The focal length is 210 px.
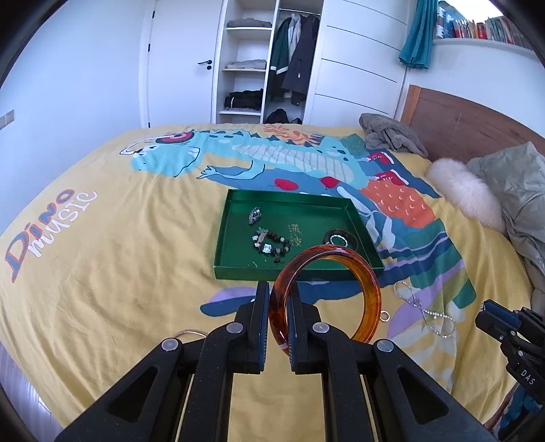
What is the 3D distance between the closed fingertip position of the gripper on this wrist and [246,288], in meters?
0.206

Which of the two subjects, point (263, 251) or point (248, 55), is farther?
point (248, 55)

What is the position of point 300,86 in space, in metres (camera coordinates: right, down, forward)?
(0.177, -1.087, 1.294)

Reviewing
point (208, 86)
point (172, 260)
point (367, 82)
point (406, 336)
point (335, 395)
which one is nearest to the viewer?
point (335, 395)

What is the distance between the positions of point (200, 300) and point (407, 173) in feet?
2.459

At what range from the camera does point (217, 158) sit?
2.179ft

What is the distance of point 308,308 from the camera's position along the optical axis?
96 millimetres

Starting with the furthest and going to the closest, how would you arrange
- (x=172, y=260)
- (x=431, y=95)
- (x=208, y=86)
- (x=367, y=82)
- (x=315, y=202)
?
(x=208, y=86) > (x=367, y=82) > (x=431, y=95) > (x=315, y=202) > (x=172, y=260)

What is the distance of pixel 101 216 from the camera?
38.9cm

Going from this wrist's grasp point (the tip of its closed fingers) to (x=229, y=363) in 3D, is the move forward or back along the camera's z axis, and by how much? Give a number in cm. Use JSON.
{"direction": "back", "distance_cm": 6.9}

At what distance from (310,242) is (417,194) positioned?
395 mm

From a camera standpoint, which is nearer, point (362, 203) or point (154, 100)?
point (362, 203)

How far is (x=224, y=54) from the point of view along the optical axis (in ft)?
3.844

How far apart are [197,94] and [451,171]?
2.277 meters

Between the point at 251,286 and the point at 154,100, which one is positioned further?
the point at 154,100

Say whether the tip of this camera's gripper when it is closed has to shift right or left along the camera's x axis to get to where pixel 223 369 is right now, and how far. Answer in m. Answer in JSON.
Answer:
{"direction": "left", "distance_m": 0.017}

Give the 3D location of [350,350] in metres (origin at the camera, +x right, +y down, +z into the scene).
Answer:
(0.027, 0.043, 0.064)

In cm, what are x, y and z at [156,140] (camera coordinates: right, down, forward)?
(-57.2, -43.4, 81.0)

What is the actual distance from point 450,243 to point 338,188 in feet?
1.114

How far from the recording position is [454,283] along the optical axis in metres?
0.309

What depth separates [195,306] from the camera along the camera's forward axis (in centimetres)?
29.0

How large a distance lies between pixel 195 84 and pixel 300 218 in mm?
2138

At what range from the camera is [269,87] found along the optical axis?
1.364 metres

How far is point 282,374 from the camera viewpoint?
9.08 inches

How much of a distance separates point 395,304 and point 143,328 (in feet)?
1.374

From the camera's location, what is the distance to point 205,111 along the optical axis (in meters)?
1.889

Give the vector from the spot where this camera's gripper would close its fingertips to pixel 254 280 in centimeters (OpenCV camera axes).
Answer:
(-3.7, 4.5, 20.5)
